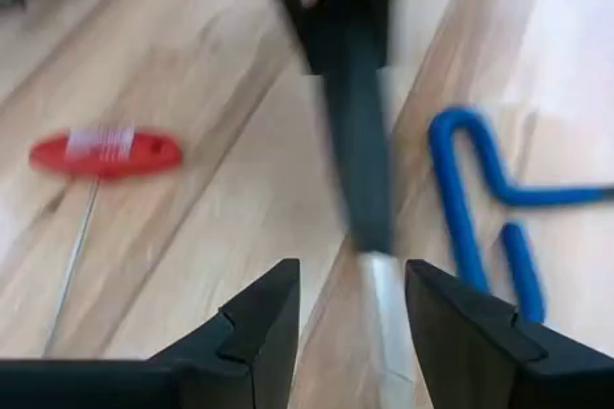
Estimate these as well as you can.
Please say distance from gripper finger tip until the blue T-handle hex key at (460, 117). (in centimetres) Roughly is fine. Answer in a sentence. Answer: Right now, the blue T-handle hex key at (460, 117) is 13 centimetres from the gripper tips.
